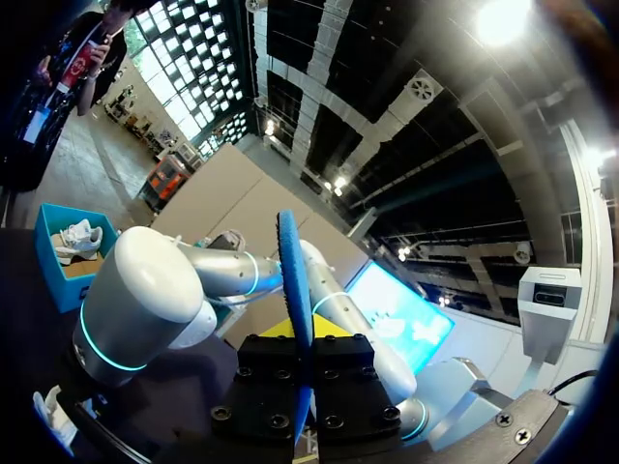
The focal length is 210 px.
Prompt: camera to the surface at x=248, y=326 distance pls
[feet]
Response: 6.4 feet

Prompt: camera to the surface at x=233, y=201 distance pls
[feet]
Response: 7.4 feet

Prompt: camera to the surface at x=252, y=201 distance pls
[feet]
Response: 7.5 feet

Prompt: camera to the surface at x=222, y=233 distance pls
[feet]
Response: 5.8 feet

